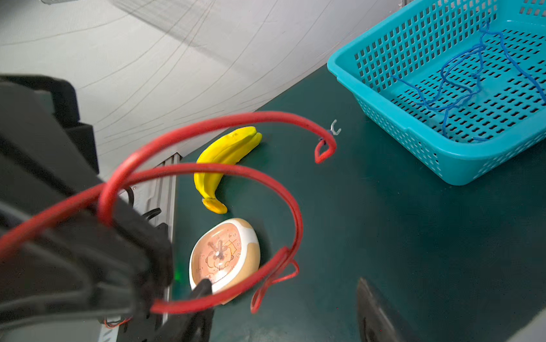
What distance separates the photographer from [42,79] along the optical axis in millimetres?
103

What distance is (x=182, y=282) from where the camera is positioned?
35.5 centimetres

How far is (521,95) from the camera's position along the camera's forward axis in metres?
0.271

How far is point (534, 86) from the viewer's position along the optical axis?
0.875 ft

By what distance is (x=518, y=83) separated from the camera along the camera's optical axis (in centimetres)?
28.1

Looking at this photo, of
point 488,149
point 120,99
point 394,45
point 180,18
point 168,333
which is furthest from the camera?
point 120,99

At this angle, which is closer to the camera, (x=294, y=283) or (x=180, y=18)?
(x=294, y=283)

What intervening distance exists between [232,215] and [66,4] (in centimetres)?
45.3

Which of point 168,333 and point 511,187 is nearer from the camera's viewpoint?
point 168,333

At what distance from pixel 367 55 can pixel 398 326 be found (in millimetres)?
366

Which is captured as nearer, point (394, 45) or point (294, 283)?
point (294, 283)

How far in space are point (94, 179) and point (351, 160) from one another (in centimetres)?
32.3

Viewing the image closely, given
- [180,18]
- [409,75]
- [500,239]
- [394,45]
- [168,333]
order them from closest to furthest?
[168,333]
[500,239]
[394,45]
[409,75]
[180,18]

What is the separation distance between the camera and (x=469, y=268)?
20.2 centimetres

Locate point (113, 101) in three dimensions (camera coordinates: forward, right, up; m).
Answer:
(0.502, -0.356, 0.146)

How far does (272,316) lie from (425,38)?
0.448m

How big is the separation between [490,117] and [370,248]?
0.229 metres

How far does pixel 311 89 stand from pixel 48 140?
1.625 feet

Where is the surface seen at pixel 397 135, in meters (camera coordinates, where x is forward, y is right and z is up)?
(0.295, 0.174, 0.046)

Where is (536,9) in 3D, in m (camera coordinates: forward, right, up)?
(0.307, 0.407, 0.234)

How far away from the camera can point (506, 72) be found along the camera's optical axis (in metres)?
0.295

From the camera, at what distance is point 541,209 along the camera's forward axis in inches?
7.89

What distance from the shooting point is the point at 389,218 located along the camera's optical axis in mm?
262
